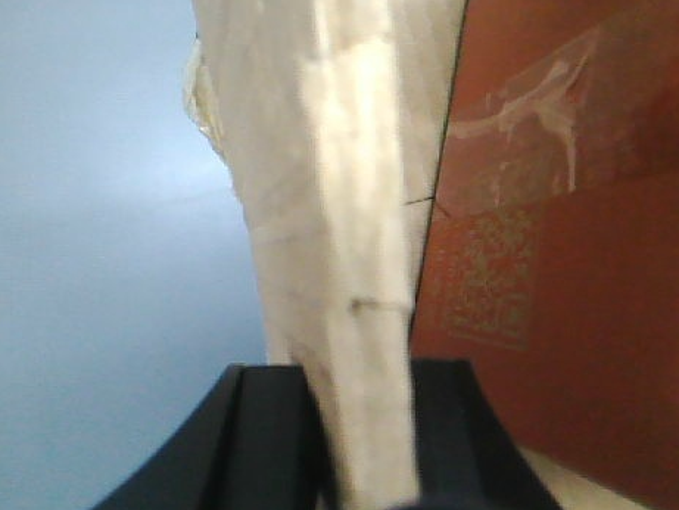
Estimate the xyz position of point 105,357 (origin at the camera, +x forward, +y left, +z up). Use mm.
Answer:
(997, 317, -138)

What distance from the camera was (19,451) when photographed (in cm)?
100.0

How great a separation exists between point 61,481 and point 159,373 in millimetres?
188

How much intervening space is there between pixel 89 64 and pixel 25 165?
16.9cm

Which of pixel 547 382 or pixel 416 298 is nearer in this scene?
pixel 547 382

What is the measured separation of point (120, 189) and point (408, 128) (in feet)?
2.643

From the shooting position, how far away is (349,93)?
7.7 cm

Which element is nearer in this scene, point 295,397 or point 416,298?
point 295,397

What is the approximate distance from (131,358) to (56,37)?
467 millimetres

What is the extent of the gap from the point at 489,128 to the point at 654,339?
0.102 m

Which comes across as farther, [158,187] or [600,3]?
[158,187]

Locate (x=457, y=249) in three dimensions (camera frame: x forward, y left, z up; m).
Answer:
(0.262, -0.042, 0.002)

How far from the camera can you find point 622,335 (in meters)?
0.191

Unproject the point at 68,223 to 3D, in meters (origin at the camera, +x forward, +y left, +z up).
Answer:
(1.009, 0.377, 0.044)

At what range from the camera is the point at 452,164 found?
0.267 metres

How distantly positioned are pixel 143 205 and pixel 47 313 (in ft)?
0.637

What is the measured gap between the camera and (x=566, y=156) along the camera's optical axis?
221 millimetres

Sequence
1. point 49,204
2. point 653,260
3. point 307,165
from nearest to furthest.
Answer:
point 307,165, point 653,260, point 49,204

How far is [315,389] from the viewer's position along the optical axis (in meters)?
0.097

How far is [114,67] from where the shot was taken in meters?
1.020

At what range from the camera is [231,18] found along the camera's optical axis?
126 mm

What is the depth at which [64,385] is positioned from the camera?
1010mm

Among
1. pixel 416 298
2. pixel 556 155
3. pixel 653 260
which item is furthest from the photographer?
pixel 416 298
